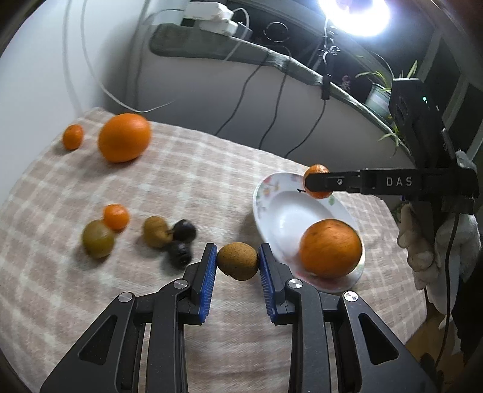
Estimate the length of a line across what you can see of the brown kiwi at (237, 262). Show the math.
Physical size: about 2.3 cm
Edges: (230, 276), (247, 244)
Size in the image = sqrt((247 - 230)^2 + (276 - 244)^2) = 36 px
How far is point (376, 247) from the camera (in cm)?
28.1
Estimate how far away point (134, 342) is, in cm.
4.7
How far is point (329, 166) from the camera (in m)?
0.532
